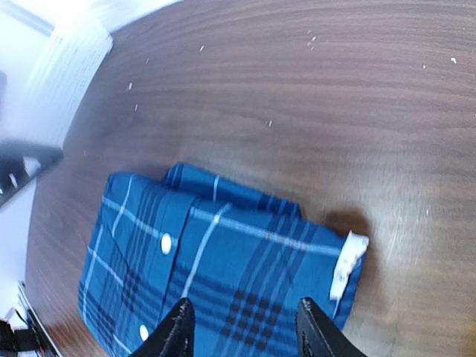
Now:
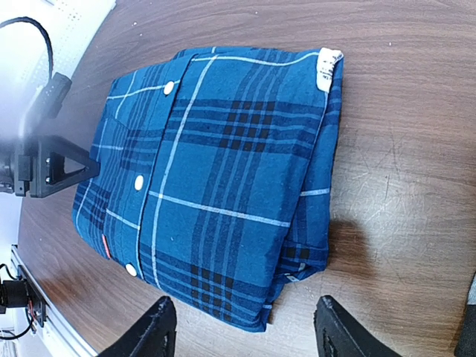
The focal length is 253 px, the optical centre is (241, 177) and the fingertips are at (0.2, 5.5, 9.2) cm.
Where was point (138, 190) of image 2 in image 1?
[143, 340]
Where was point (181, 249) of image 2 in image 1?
out of view
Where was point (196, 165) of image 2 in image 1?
[199, 343]
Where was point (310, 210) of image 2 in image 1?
out of view
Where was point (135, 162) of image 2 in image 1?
[138, 310]
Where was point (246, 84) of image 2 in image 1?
[252, 270]
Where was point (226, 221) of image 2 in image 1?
out of view
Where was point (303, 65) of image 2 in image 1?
[320, 260]
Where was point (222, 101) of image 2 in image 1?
[225, 285]
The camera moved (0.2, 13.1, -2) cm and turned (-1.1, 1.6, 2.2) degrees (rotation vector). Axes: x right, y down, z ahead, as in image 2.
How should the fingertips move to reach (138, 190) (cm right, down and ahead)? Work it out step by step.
Match in image 1: (143, 340)
Lens distortion: too large to triangulate
Estimated depth ≈ 19.8 cm
Right of the camera ≈ -8.6 cm
Down from the camera ≈ 1.1 cm
From the fingertips = (right, down, depth) − fingertips = (-8.6, 1.1, 19.8) − (0.2, 5.5, 9.2) = (-8.8, -4.4, 10.6) cm
If I closed now, would that point be between the fingertips? no
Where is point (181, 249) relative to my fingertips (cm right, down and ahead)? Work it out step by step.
Match in image 1: out of view, so can't triangulate
Estimated depth ≈ 17.1 cm
Right of the camera ≈ -4.3 cm
Down from the camera ≈ 5.1 cm
From the fingertips = (right, down, depth) − fingertips = (-4.3, 5.1, 17.1) − (0.2, 5.5, 9.2) = (-4.5, -0.4, 7.9) cm
If I closed now, would that point be between the fingertips? no
